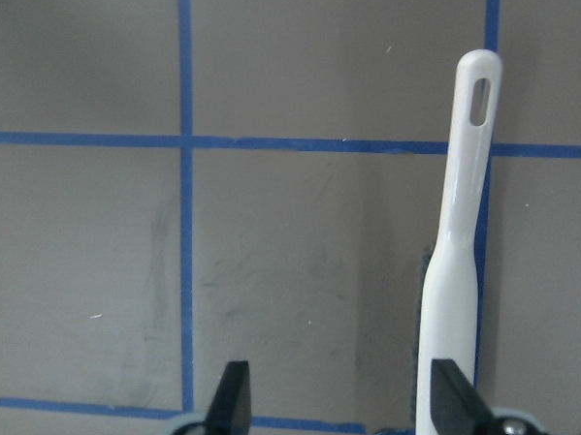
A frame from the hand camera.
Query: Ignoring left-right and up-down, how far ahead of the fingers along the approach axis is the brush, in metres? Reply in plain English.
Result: The brush: 0.146 m.
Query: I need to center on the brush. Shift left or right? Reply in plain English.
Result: Right, that's it.
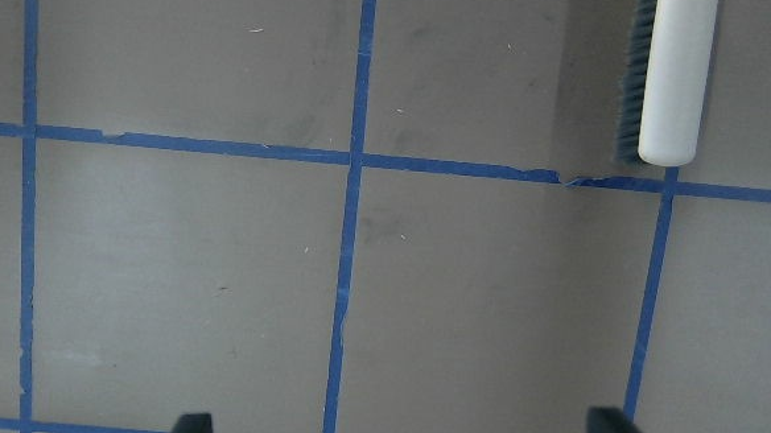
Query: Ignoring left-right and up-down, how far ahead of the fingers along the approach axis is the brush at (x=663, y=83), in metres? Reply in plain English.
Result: The brush: 0.250 m.
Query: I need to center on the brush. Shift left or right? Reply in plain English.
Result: Right, that's it.
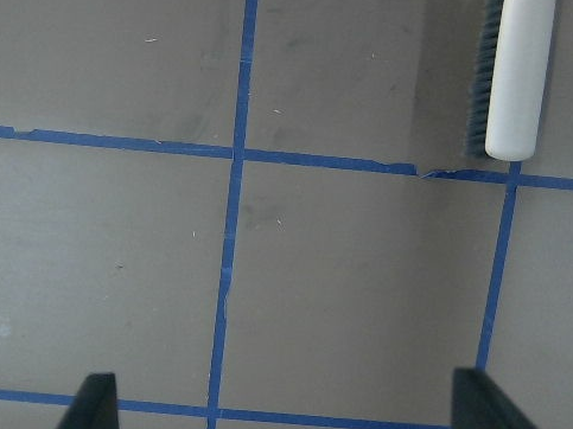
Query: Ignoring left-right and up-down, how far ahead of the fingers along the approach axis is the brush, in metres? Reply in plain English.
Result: The brush: 0.259 m.
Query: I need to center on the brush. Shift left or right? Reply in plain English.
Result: Right, that's it.
